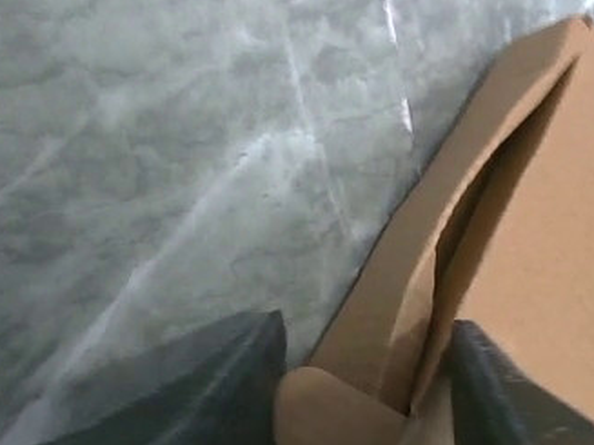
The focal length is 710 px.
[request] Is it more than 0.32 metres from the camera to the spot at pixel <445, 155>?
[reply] no
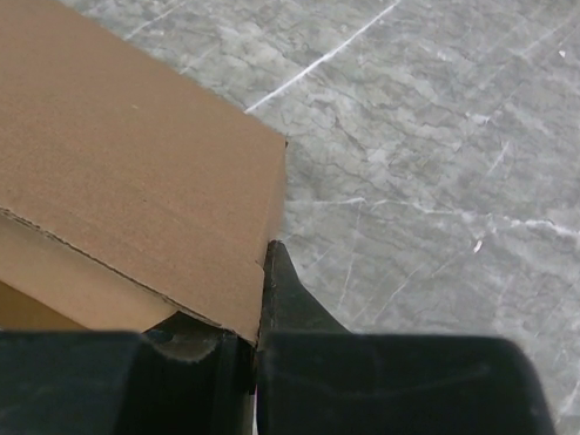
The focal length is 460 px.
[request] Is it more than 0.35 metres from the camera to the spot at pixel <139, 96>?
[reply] no
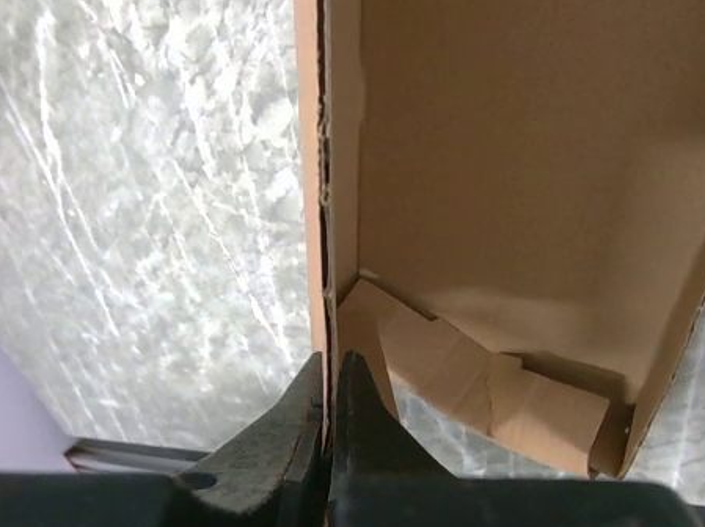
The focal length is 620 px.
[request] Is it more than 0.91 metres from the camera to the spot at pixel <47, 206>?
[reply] no
